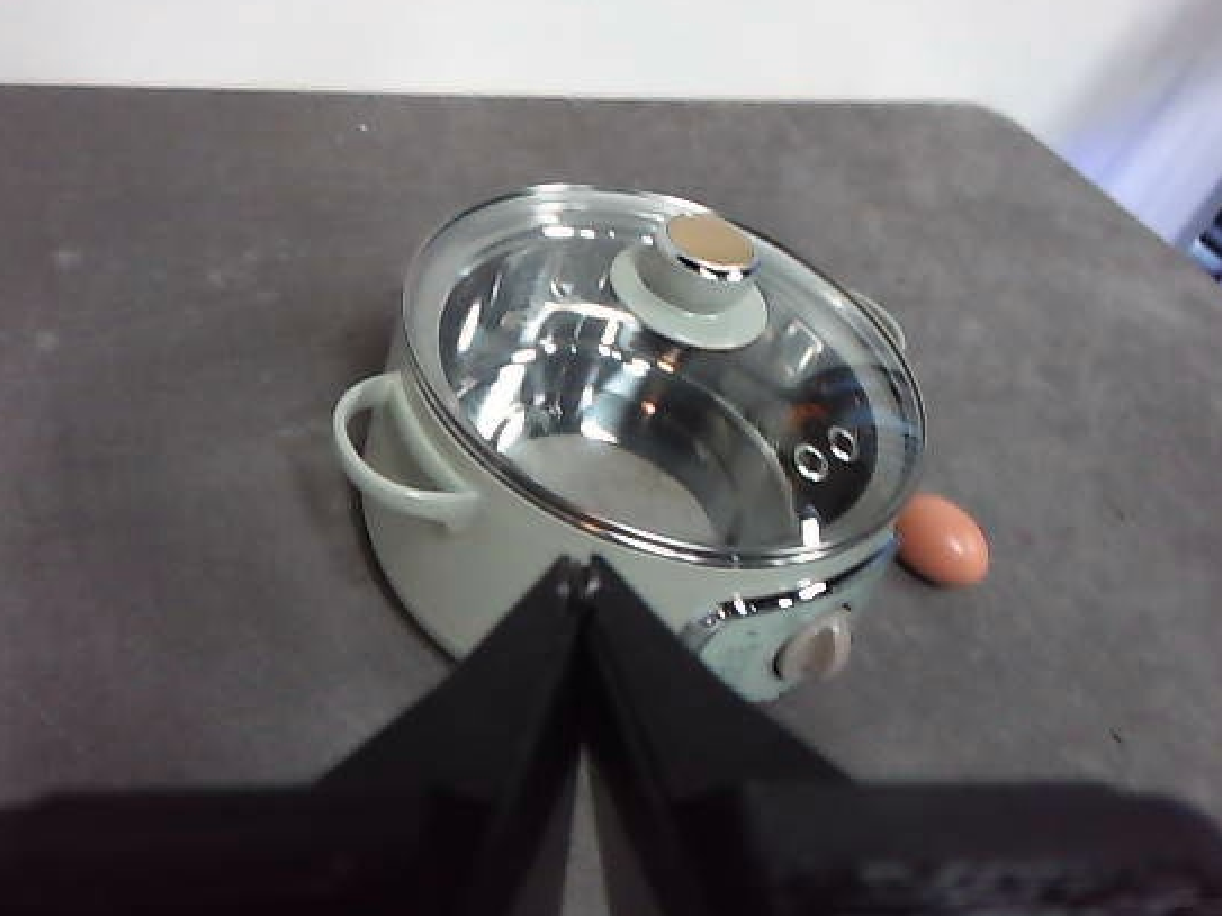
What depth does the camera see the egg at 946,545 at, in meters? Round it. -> about 0.56 m
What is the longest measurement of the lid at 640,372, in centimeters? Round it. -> about 23 cm
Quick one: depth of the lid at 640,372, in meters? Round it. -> about 0.55 m
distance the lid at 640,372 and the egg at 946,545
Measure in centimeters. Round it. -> about 19 cm
